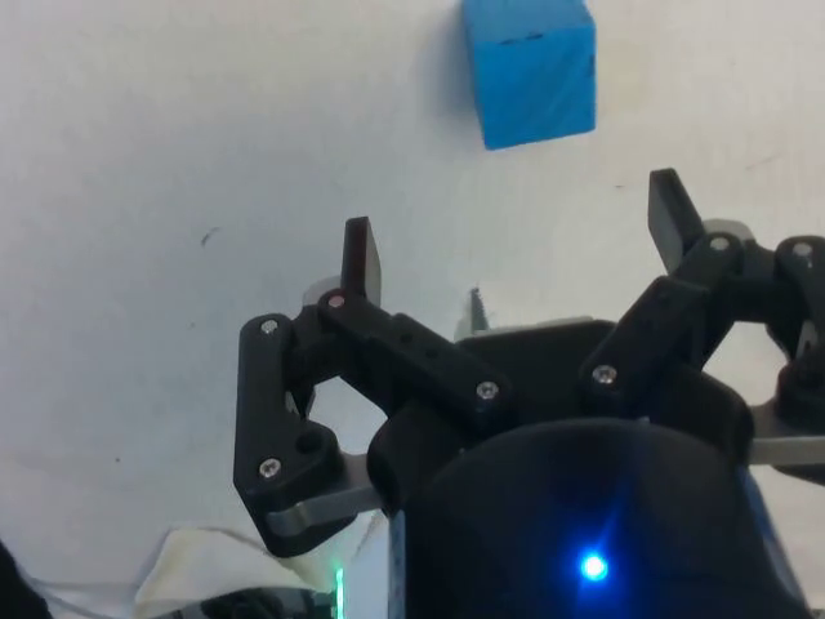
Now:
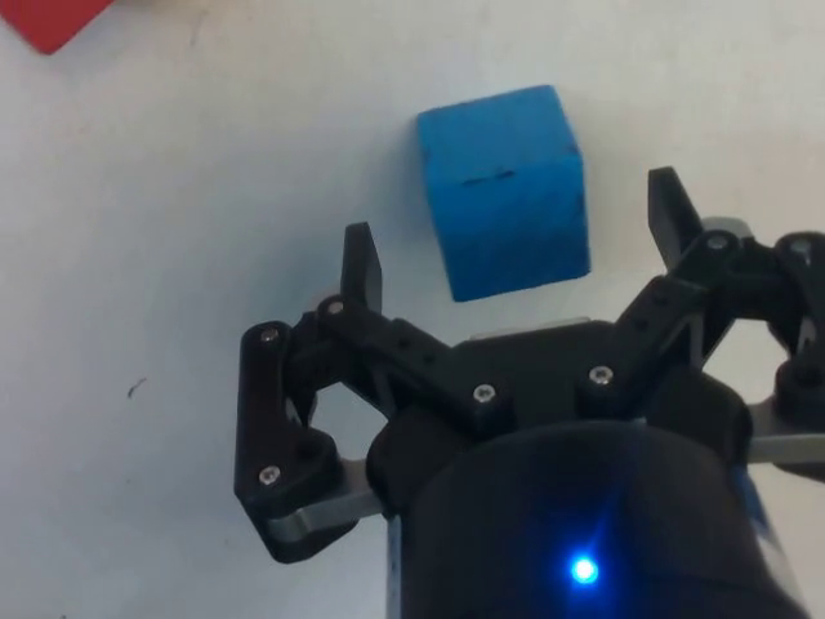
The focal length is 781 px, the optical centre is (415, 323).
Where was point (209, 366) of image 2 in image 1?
[270, 222]
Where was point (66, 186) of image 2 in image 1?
[171, 48]
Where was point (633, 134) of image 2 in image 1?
[633, 25]
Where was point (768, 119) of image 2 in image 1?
[741, 18]
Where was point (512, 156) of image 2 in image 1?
[539, 24]
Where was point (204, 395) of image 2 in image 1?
[263, 249]
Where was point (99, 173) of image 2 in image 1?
[199, 38]
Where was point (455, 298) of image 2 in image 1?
[487, 147]
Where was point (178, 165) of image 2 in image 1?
[264, 34]
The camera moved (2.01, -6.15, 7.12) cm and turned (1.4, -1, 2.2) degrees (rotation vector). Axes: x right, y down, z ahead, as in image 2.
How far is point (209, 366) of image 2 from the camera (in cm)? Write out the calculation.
In image 1: (270, 222)
Lens distortion: small
Corrected for the turn = (270, 222) rotated by (-1.4, 1, -2.2) degrees = (281, 247)
Disparity in y = 247 - 366 = -119 px
Pixels from centre = 247 - 323 = -76 px
Depth = (focal length × move down - pixels from centre × move ahead) / disparity = (781 × (-6.15) - (-76) × 7.12) / (-119) = (-4803.15 - (-541.12)) / (-119) = -4262.03 / (-119) = 35.8 cm
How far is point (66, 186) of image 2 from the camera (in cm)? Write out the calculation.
In image 1: (171, 48)
Lens distortion: small
Corrected for the turn = (171, 48) rotated by (-1.4, 1, -2.2) degrees = (178, 80)
Disparity in x = 178 - 66 = 112 px
Pixels from centre = 178 - 415 = -237 px
Depth = (focal length × move right - pixels from centre × move ahead) / disparity = (781 × 2.01 - (-237) × 7.12) / 112 = (1569.81 - (-1687.44)) / 112 = 3257.25 / 112 = 29.1 cm
